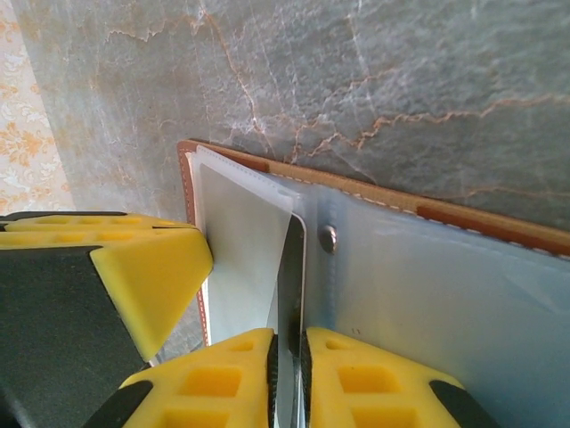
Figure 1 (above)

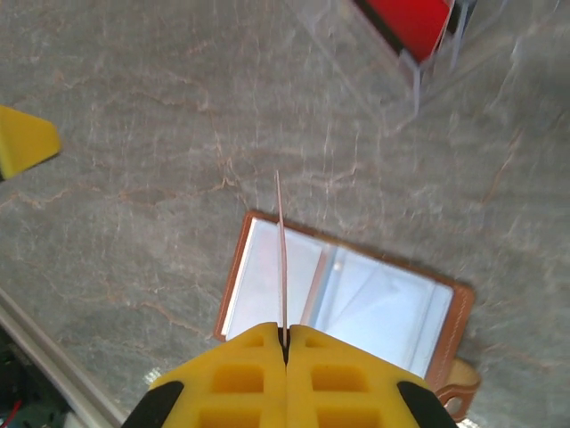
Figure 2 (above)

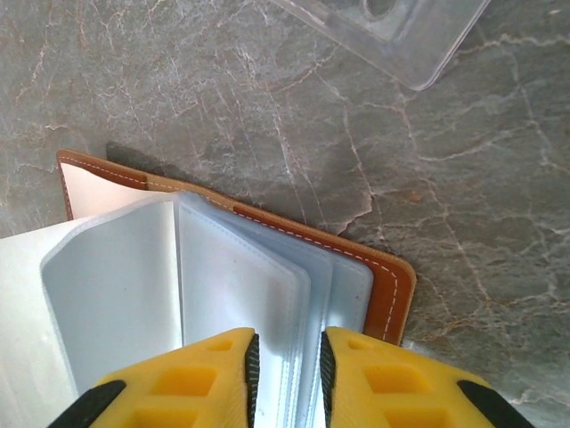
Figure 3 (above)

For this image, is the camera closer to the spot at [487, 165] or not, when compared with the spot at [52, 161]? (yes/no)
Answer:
yes
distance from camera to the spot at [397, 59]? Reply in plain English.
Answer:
The camera is separated from the spot at [397, 59] by 7.6 cm.
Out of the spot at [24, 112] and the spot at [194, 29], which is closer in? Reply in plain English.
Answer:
Of the spot at [24, 112] and the spot at [194, 29], the lower depth value goes to the spot at [194, 29].
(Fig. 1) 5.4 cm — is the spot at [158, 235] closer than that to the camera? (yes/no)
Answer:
no
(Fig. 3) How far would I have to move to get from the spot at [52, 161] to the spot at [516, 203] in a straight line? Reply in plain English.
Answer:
The real-world distance between the spot at [52, 161] and the spot at [516, 203] is approximately 21.3 cm.
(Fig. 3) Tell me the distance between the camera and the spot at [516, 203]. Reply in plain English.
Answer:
Along the camera's viewing axis, the spot at [516, 203] is 7.2 cm out.
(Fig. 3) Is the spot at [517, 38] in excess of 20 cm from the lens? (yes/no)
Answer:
no
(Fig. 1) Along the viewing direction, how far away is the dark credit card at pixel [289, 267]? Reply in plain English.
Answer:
Seen from the camera, the dark credit card at pixel [289, 267] lies at a depth of 9.1 cm.
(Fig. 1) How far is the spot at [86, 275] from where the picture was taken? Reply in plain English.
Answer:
Relative to the camera, the spot at [86, 275] sits at a depth of 9.0 cm.
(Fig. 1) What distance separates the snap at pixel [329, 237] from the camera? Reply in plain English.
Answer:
From where the picture was taken, the snap at pixel [329, 237] is about 8.0 cm away.
